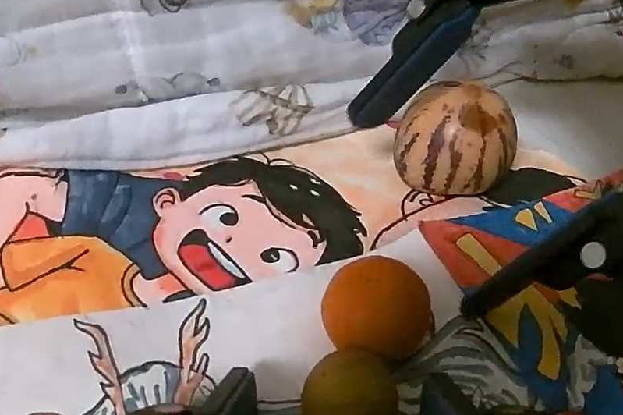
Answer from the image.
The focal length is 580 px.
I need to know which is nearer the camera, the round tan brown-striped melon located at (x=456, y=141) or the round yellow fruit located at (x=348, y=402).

the round yellow fruit

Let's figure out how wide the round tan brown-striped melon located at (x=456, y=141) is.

5.1 cm

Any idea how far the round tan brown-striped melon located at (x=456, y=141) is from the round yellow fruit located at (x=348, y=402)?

11.8 cm

